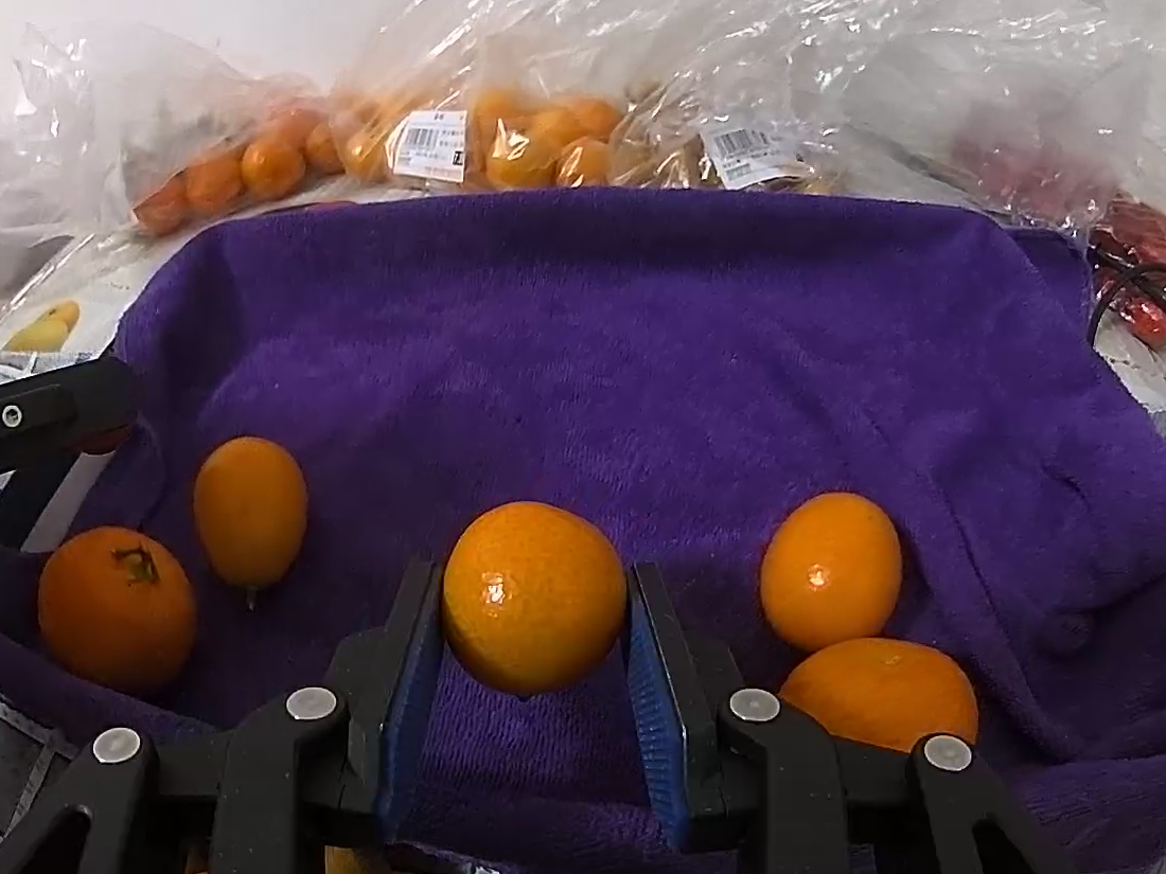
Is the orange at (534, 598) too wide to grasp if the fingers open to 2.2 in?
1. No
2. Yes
1.
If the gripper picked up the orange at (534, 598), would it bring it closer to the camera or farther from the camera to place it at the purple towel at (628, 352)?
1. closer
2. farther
2.
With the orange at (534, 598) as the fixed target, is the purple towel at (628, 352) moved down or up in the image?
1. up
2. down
2.
